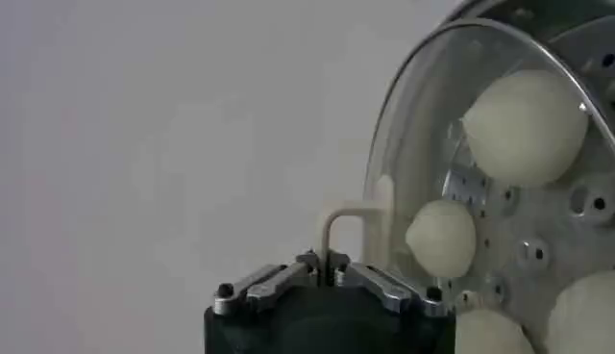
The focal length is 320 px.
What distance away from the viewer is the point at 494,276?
0.814 feet

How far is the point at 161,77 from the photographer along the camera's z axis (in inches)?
21.11

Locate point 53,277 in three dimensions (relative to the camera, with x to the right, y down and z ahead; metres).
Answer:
(-0.453, 0.180, 0.565)

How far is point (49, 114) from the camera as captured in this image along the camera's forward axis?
536mm

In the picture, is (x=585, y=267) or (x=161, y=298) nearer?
(x=585, y=267)

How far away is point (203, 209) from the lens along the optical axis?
558 millimetres

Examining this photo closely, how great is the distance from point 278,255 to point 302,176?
14.8cm

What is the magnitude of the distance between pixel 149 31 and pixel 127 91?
0.108 metres

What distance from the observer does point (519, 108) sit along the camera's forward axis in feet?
0.641

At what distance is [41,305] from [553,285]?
0.753m

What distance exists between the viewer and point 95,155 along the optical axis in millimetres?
546

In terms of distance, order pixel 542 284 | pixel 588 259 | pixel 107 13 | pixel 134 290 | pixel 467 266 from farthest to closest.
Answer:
pixel 134 290, pixel 107 13, pixel 467 266, pixel 542 284, pixel 588 259

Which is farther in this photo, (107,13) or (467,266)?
(107,13)

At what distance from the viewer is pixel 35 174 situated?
0.545 meters

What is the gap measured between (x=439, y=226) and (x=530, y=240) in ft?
0.252

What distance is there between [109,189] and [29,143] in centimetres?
15.2

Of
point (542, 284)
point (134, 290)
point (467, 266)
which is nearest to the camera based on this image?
point (542, 284)

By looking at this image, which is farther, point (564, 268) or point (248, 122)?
point (248, 122)

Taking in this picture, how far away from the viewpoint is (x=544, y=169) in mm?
195

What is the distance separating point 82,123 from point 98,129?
29 mm

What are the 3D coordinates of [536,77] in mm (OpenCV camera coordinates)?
(147, -64, 200)

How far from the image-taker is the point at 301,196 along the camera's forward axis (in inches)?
21.91

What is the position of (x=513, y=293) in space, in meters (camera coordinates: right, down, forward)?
(0.150, 0.084, 0.226)
